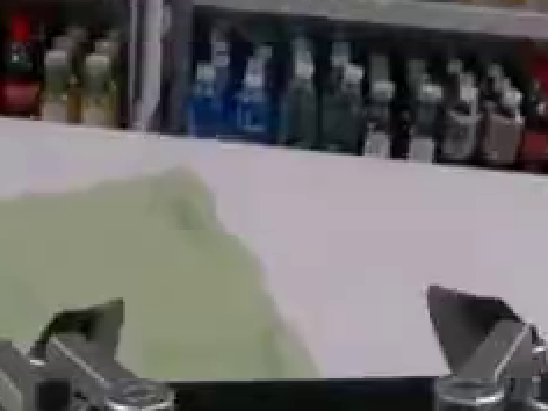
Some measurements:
Input: I want to know how far the surface at <402, 70> is from the camera. [m]
Output: Maybe 1.40 meters.
Input: Which object lies further away from the lens, the surface at <147, 114> or the surface at <261, 256>?
Output: The surface at <147, 114>, I'd say.
Input: What's the range from the camera to the surface at <128, 45>, in m?
Output: Approximately 1.18 meters.
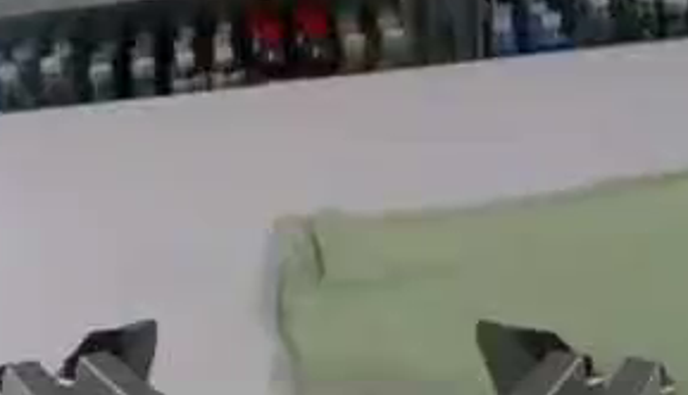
Input: I want to know how far the surface at <67, 186> is from the camera. [m]
Output: Maybe 0.48 meters.
Input: Which object lies further away from the lens, the surface at <513, 293> or the surface at <384, 108>?
Output: The surface at <384, 108>, I'd say.
Input: What's the range from the camera to the surface at <441, 291>, in m?
Output: Approximately 0.38 meters.
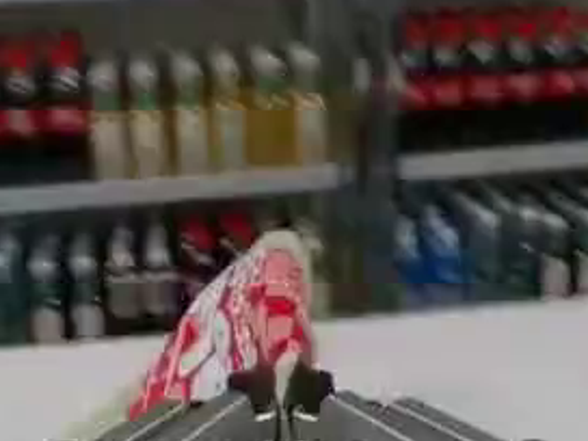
Input: I want to know how far the surface at <91, 137> is from the camera. [m]
Output: Maybe 1.24 meters.
Input: Which object lies further away from the lens, the surface at <578, 420> or the surface at <305, 223>?
Output: The surface at <305, 223>, I'd say.
Input: What's the range from the camera to the surface at <109, 31>, in m?
Output: Approximately 1.44 meters.
